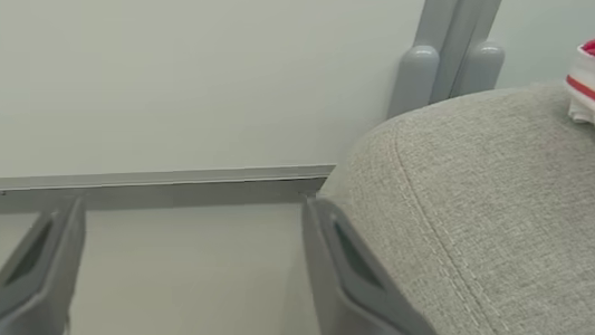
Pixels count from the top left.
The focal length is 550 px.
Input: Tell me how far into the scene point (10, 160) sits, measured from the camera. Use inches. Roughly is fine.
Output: 23
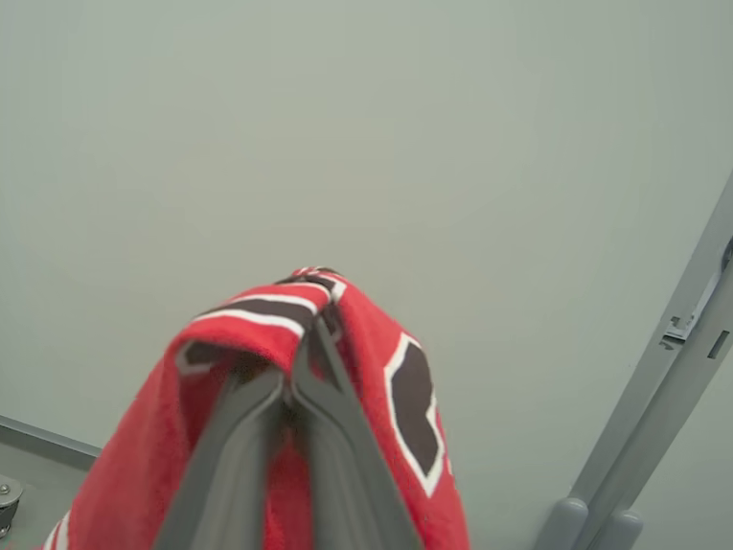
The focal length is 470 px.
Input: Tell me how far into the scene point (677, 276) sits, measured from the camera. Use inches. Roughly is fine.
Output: 23
